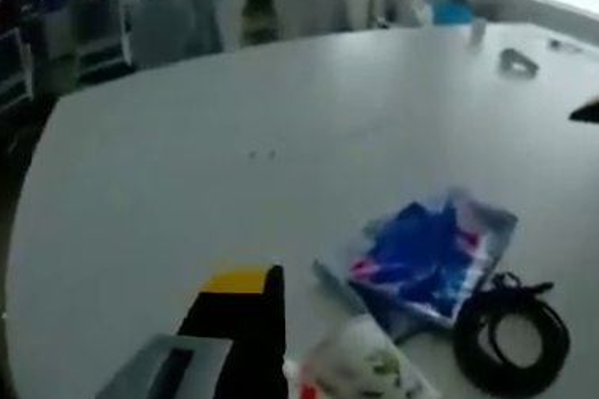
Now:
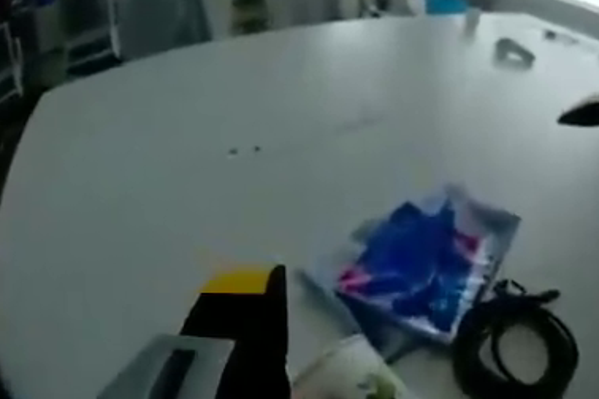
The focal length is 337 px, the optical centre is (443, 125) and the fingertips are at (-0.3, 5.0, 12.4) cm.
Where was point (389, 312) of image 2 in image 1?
[396, 298]
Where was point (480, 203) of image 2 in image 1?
[481, 203]
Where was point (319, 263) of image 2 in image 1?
[334, 254]
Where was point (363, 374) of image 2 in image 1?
[371, 349]
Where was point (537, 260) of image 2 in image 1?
[537, 258]
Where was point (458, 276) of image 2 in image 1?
[459, 268]
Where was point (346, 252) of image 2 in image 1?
[357, 246]
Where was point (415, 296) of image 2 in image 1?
[420, 285]
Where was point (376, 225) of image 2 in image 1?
[384, 223]
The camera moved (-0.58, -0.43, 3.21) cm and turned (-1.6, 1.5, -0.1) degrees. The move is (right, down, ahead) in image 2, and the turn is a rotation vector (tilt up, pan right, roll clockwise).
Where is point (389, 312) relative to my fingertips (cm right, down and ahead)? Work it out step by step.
In image 1: (396, 298)
Lens distortion: too large to triangulate
Depth ~ 22.3 cm
Right of the camera ~ -4.0 cm
Down from the camera ~ 14.1 cm
Offset = (right, down, depth) - fingertips = (-4.0, 14.1, 22.3) - (-0.3, 5.0, 12.4) = (-3.7, 9.1, 9.9) cm
Between the fingers? no
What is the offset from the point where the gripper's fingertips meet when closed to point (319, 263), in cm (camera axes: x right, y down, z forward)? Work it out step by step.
In image 1: (334, 254)
Lens distortion: too large to triangulate
Depth ~ 26.5 cm
Right of the camera ~ -10.9 cm
Down from the camera ~ 12.2 cm
Offset = (right, down, depth) - fingertips = (-10.9, 12.2, 26.5) - (-0.3, 5.0, 12.4) = (-10.6, 7.2, 14.1) cm
Between the fingers? no
